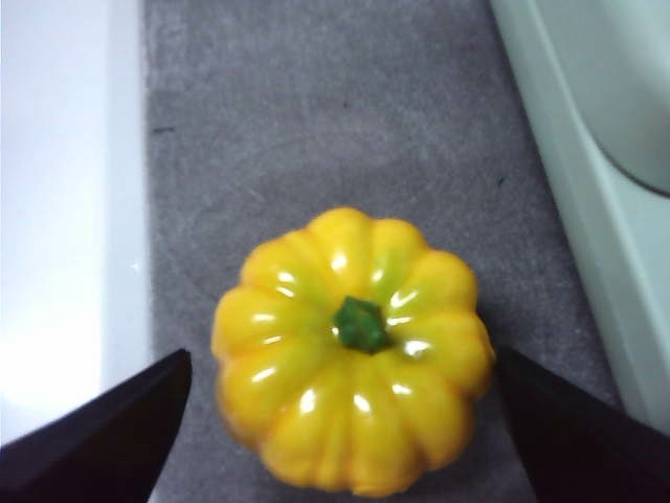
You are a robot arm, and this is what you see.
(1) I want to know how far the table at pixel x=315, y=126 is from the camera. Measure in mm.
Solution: around 202mm
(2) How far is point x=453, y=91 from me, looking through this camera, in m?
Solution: around 0.206m
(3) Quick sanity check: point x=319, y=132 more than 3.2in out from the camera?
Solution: yes
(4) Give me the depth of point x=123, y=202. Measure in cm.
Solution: around 19.2cm
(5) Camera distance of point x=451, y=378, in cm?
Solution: around 11.6cm
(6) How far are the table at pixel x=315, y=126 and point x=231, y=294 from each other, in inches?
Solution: around 3.9in
